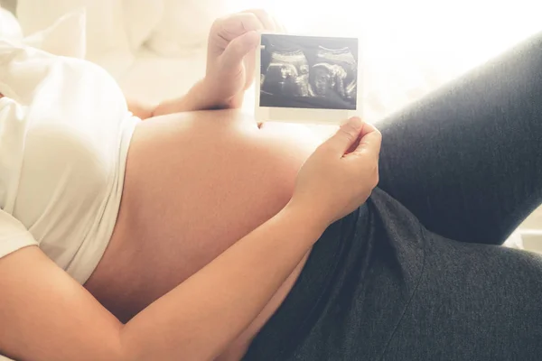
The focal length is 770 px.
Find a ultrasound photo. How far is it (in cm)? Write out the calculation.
Pixel: (308, 72)
Edge pixels: (261, 69), (357, 75)
Size in the image = √((357 - 261)² + (75 - 69)²) = 96 px
Real size ≈ 9.8 cm
Depth = focal length × real size / size in the image = 770 × 9.8 / 96 = 78.6 cm
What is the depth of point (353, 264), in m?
0.767
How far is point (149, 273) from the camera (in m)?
0.748
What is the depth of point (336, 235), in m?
0.764
